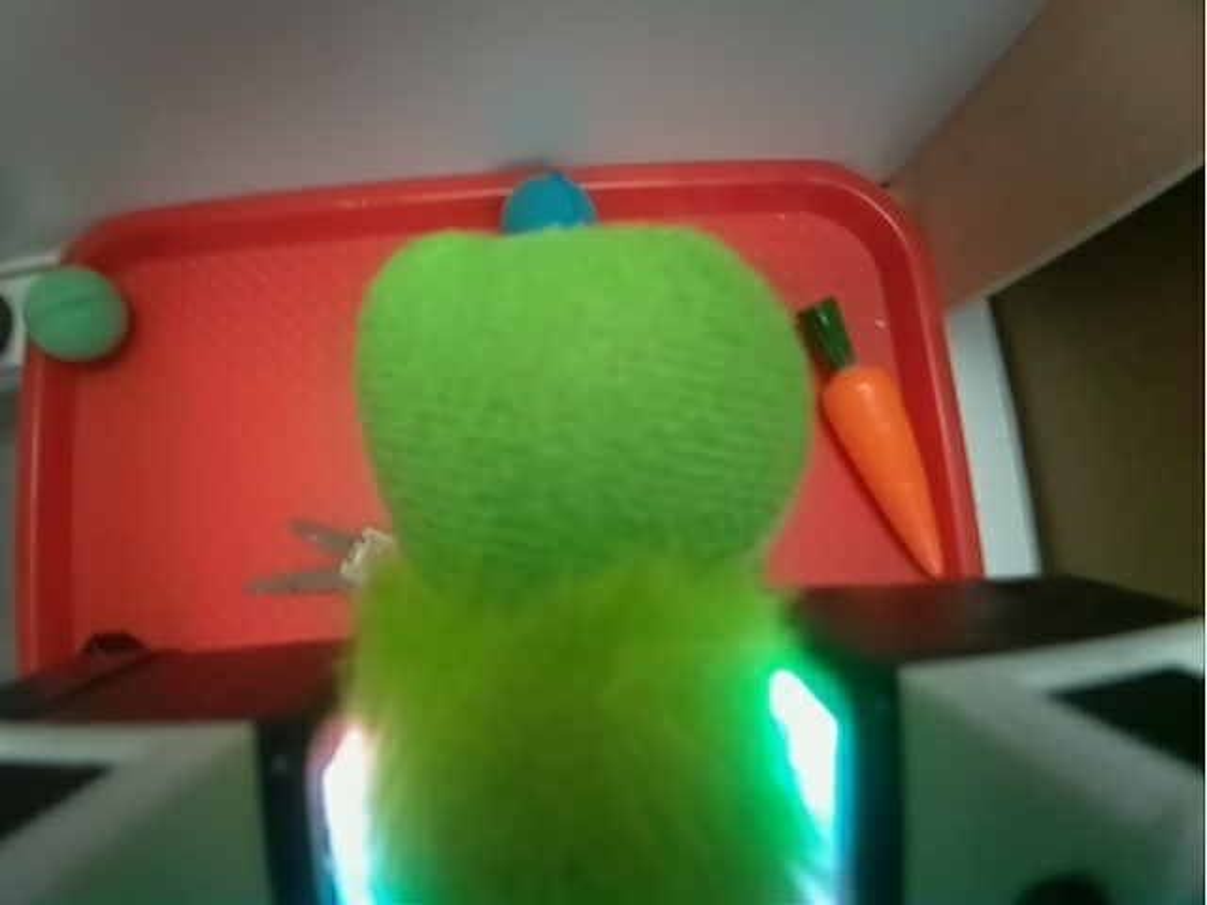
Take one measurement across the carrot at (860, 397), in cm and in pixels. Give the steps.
Physical span ≈ 12.3 cm
Edges: (815, 307), (942, 562)
Span in the image = √((942 − 815)² + (562 − 307)²) = 285 px
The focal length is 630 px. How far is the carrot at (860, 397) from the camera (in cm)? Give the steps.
Depth = focal length × physical span / span in the image = 630 × 12.3 / 285 = 27.2 cm
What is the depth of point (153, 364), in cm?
27.2
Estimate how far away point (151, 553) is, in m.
0.260
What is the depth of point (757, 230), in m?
0.291
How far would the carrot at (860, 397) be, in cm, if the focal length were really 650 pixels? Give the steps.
Depth = focal length × physical span / span in the image = 650 × 12.3 / 285 = 28.1 cm
